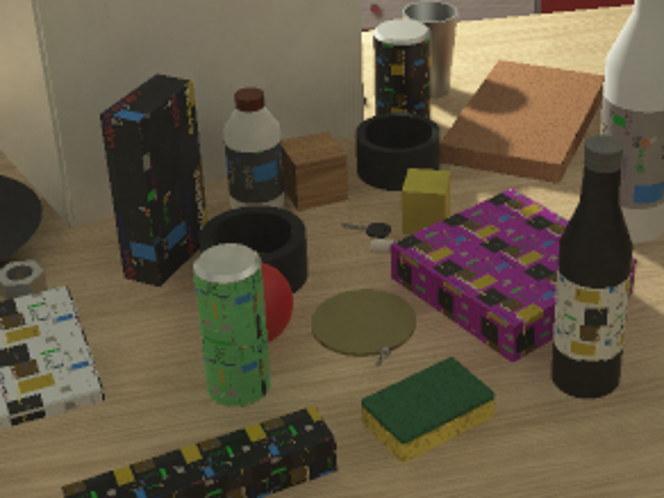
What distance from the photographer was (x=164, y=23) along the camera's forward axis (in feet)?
4.075

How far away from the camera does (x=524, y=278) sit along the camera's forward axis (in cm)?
111.8

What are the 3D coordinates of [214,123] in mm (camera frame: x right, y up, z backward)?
(-124, 134, -1331)

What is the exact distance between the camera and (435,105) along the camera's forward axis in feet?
4.909

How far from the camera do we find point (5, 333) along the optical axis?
113.6 centimetres

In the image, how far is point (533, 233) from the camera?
1.179 meters

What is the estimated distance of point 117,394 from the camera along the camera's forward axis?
107.8 cm

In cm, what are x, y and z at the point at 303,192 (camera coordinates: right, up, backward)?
(-2.9, 6.0, -129.6)

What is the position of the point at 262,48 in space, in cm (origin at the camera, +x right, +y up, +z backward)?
(-7.4, 21.4, -131.8)

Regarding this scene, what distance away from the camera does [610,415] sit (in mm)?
1020

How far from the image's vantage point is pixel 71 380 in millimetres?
1076

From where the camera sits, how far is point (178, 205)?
119.9cm
